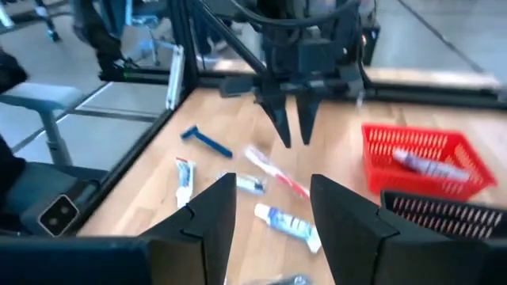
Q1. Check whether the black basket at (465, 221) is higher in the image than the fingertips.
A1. no

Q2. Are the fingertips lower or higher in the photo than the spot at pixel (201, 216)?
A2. higher

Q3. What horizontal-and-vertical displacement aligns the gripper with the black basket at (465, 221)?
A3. 9.9 in to the right, then 5.7 in down

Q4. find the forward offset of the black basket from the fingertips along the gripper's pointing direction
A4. 6.4 in

